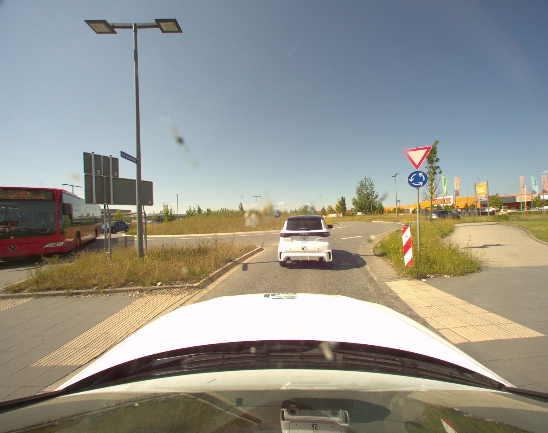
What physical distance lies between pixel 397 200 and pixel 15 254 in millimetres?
36406

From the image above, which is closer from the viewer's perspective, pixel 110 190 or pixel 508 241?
pixel 110 190

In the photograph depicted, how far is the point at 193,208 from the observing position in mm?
73859

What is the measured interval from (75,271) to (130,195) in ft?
9.67

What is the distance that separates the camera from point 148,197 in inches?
295

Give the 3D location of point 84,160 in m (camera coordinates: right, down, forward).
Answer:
(-5.79, -1.61, 6.12)

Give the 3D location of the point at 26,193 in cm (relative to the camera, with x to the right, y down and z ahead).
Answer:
(-980, -83, 801)

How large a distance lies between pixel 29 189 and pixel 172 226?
13.6 meters

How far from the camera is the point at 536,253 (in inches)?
231

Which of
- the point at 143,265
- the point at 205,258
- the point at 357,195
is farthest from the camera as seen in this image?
the point at 357,195

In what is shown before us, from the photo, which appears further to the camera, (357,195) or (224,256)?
(357,195)

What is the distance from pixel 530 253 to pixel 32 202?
1713cm

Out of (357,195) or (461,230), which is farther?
(357,195)

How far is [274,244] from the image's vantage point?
33.0 ft

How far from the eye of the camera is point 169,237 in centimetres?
1549

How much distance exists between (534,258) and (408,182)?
3.59 meters

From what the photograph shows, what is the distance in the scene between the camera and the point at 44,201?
27.0 ft

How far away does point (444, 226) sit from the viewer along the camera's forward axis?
492 inches

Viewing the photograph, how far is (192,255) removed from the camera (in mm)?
6575

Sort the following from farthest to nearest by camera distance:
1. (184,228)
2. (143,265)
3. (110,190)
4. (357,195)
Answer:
(357,195) → (184,228) → (110,190) → (143,265)

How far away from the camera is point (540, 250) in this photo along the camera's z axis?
6.20 meters

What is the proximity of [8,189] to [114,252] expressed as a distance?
6134 millimetres

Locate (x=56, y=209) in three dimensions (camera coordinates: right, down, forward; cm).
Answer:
(-919, -23, 851)
